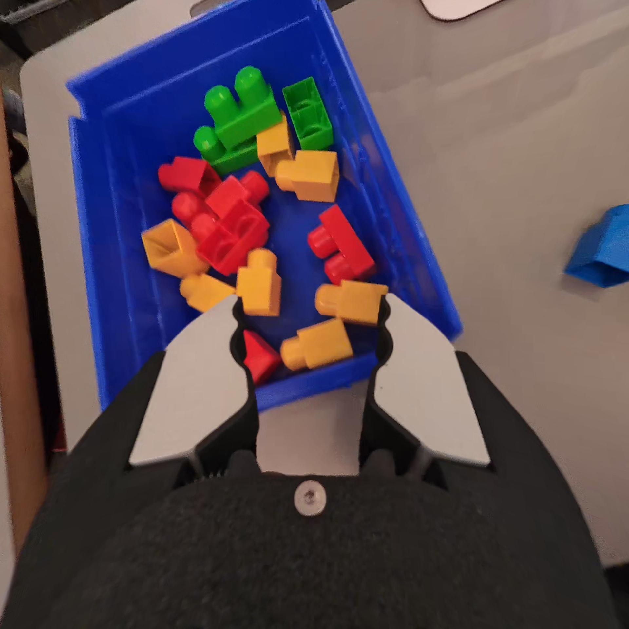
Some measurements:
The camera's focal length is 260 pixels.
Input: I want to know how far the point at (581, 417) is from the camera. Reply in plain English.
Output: Close to 20.4 centimetres.
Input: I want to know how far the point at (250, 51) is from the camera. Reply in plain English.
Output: Close to 22.6 centimetres.
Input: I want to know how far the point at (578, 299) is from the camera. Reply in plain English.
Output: Close to 21.7 centimetres.
